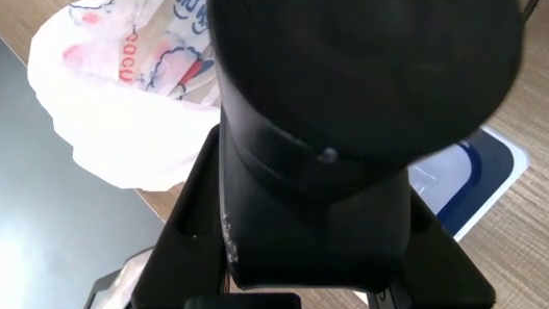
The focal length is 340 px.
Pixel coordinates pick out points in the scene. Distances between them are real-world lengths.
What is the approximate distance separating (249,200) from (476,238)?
0.626ft

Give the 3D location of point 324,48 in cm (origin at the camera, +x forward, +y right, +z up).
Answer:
(4.5, 0.6, 1.4)

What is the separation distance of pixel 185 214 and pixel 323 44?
0.061 metres

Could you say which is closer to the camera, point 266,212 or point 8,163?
point 266,212

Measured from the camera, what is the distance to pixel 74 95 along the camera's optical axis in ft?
0.682

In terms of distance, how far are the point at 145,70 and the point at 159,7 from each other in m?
0.059

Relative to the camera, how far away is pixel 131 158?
0.243 metres

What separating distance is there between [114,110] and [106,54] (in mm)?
107

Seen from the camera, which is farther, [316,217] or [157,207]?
[157,207]

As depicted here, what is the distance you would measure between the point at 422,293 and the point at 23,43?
472mm

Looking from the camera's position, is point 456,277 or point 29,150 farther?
point 29,150

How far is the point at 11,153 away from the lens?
1.266 meters

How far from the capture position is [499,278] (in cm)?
20.1

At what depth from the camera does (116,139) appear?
229 millimetres

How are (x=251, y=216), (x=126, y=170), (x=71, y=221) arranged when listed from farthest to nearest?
(x=71, y=221)
(x=126, y=170)
(x=251, y=216)

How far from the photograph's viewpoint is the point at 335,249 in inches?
2.63

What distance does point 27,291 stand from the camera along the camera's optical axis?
1133 mm

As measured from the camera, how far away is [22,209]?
1.196 meters

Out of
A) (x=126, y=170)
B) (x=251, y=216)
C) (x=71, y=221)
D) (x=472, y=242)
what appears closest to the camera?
(x=251, y=216)

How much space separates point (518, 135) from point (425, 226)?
161mm

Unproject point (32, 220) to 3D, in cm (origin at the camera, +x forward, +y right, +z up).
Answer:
(117.0, -86.1, -23.4)

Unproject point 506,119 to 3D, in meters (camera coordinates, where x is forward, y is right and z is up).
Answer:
(0.212, 0.139, 0.021)

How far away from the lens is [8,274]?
1.176 meters
